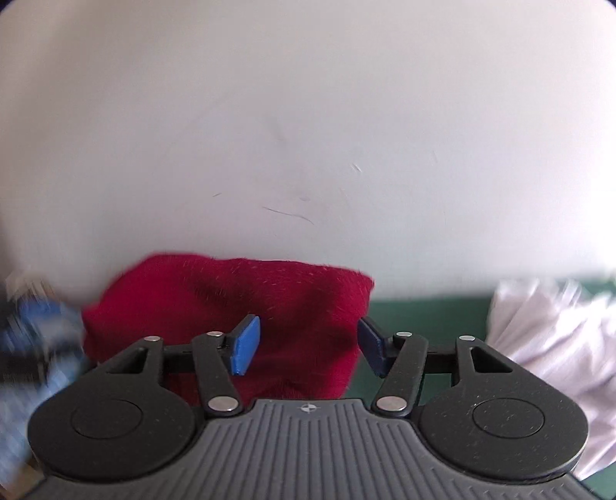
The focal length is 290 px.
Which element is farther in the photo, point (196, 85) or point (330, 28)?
point (196, 85)

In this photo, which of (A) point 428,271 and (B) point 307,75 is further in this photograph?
(A) point 428,271

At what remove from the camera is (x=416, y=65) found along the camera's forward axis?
0.701 ft

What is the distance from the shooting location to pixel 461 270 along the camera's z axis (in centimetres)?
31.0

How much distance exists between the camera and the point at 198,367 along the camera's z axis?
0.07 m

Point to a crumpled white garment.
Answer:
(558,334)

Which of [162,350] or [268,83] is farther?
[268,83]

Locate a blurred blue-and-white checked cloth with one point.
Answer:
(34,346)

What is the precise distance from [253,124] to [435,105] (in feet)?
0.61

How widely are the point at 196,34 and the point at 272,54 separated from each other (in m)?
0.10

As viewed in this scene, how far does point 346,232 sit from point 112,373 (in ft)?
0.92

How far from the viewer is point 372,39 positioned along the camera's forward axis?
0.21 m

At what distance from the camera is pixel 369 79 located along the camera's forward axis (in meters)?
0.23

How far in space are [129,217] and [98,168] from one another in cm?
9.5

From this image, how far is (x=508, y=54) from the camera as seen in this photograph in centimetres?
17.8

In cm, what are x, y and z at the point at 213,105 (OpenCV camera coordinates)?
(-10.6, -16.6, 27.4)

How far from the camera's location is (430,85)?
0.725 ft

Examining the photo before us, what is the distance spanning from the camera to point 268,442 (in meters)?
0.05

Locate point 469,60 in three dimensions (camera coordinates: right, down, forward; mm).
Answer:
(154, -188, 195)
